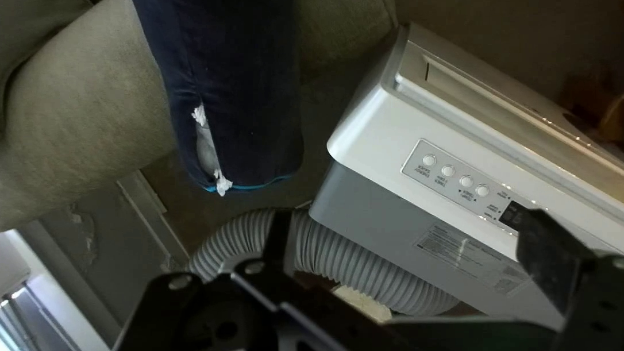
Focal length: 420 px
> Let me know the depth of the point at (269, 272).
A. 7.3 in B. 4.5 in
B.
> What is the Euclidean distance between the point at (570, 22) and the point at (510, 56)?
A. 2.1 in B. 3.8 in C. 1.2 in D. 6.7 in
D.
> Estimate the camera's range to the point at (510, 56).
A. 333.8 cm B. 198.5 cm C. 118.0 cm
C.
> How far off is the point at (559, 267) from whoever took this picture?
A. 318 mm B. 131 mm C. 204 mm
B.
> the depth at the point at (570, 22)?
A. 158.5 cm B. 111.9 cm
B.
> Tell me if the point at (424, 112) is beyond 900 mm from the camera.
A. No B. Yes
A.
